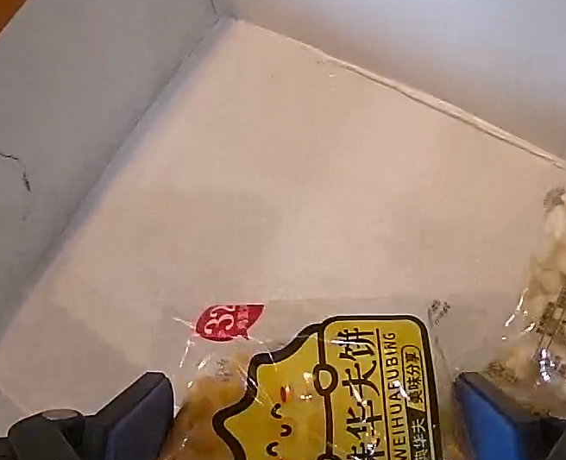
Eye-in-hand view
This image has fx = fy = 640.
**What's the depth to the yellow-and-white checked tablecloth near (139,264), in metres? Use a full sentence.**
I can't tell, because I don't see any yellow-and-white checked tablecloth.

**nearer the camera? the yellow waffle-snack packet near (335,432) or point (251,91)
Use a full sentence.**
Depth-wise, of the yellow waffle-snack packet near (335,432) and point (251,91), the nearer is the yellow waffle-snack packet near (335,432).

**the depth at point (360,381), in metres? Tell me briefly.**
The z-distance from the camera to point (360,381) is 0.127m.

